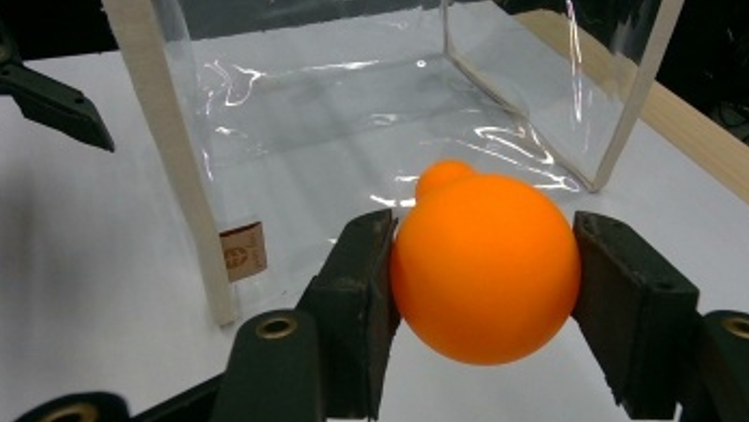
- Which of the orange ball @ x=485, y=270 or the small tag @ x=244, y=237 could the wrist camera touch with a longer straight move?
= the small tag
- To check whether a tray fits between them, you run a ruler from the small tag @ x=244, y=237 toward the orange ball @ x=485, y=270. Which way in the picture does it point, left or right?
= right
- After turning this image a quarter turn counterclockwise, is the small tag @ x=244, y=237 below or above the orange ball @ x=485, y=270?
= below
